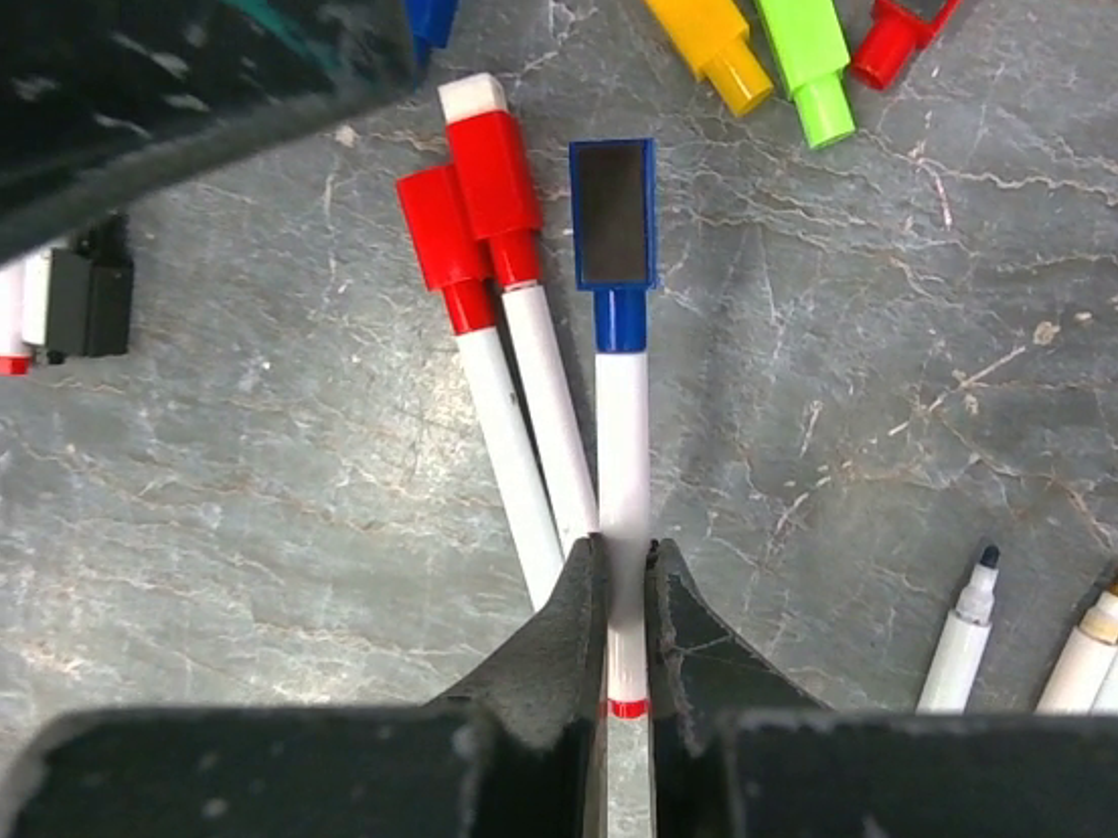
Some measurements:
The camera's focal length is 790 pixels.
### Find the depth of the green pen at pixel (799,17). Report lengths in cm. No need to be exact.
14

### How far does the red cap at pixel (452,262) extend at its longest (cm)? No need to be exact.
3

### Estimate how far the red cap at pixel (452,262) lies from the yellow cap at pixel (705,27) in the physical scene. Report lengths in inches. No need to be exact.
3

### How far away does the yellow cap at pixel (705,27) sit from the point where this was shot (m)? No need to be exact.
0.15

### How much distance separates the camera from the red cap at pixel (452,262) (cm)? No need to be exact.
16

